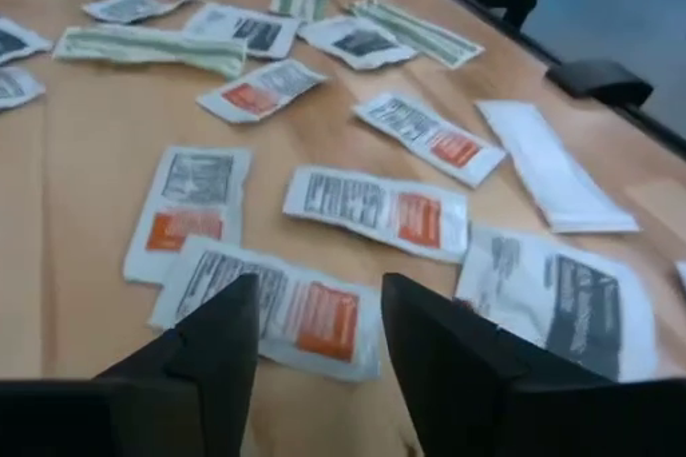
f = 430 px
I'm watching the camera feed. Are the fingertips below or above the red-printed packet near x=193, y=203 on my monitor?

below

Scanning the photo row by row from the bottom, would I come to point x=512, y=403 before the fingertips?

yes

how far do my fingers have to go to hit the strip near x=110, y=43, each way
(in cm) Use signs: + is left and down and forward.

[9.4, -6.5, 12.7]

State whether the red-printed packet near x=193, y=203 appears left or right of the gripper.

left

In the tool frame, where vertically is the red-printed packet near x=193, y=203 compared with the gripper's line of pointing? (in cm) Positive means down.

-1.1

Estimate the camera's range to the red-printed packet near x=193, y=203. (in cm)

14.5

